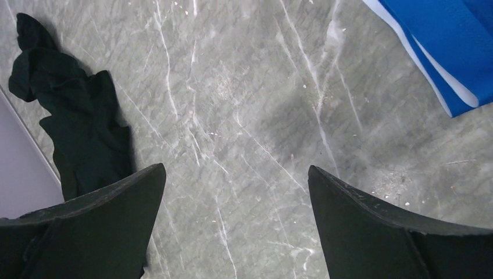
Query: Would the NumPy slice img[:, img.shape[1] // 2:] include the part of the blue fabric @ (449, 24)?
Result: Yes
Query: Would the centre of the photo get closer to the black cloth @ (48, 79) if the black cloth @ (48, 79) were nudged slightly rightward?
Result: Yes
